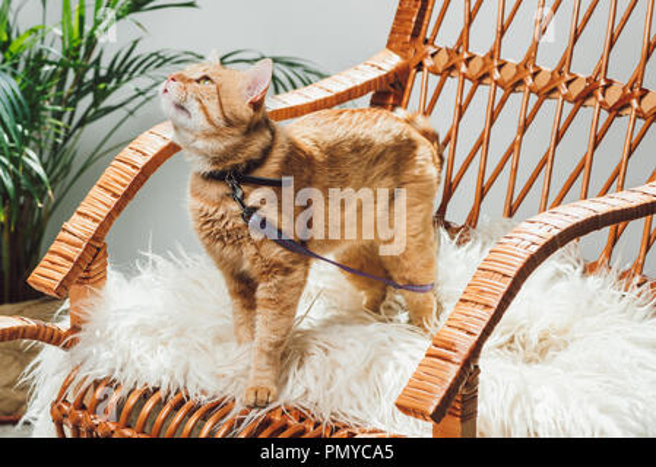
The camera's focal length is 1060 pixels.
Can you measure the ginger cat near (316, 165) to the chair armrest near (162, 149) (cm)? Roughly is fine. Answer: Around 21cm
